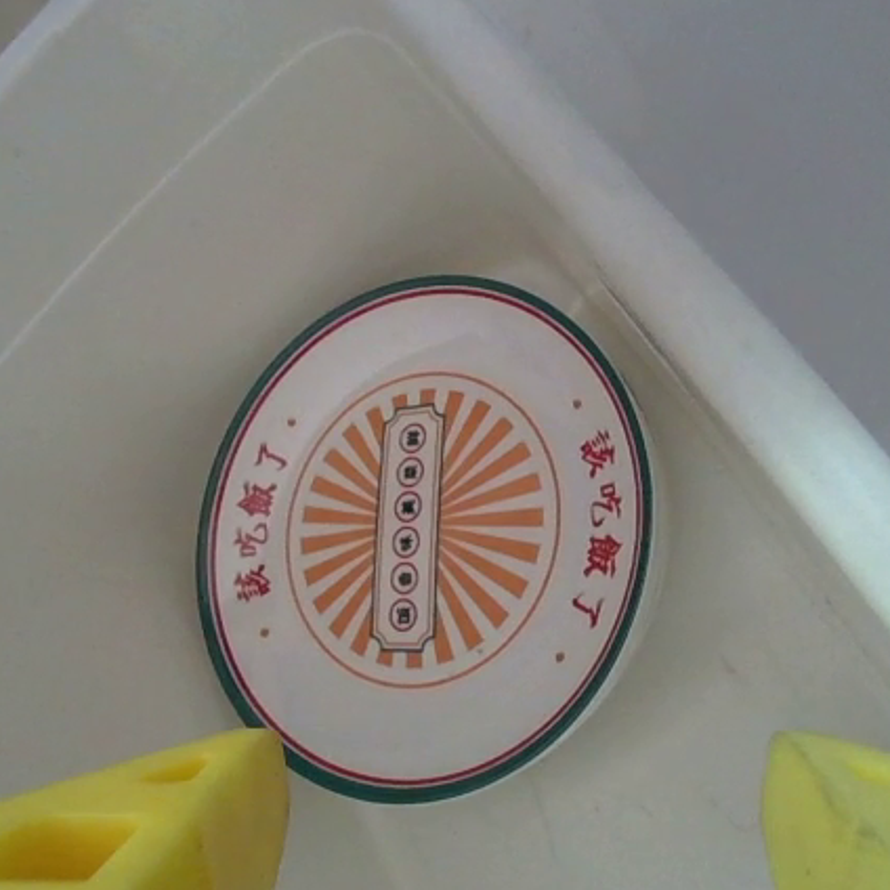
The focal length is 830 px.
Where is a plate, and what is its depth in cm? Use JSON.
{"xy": [427, 540], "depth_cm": 28.8}
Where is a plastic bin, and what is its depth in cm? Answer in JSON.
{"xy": [198, 158], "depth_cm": 25.1}
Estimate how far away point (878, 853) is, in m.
0.07
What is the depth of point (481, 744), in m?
0.26
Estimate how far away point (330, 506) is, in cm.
31.1
